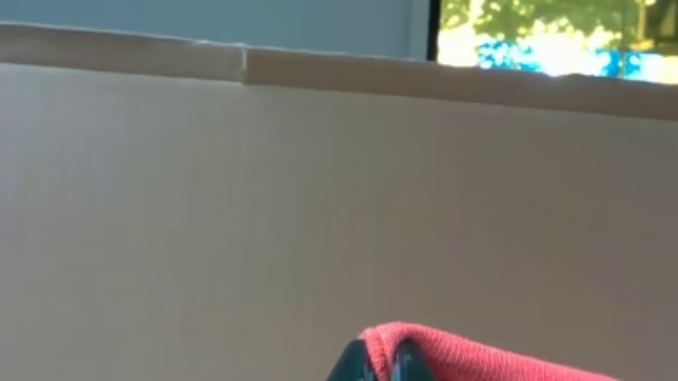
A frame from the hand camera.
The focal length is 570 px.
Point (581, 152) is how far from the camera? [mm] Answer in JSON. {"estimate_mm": 490}
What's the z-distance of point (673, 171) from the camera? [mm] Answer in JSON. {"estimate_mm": 489}
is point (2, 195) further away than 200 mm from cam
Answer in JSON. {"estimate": true}
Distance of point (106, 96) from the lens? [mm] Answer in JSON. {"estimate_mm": 504}
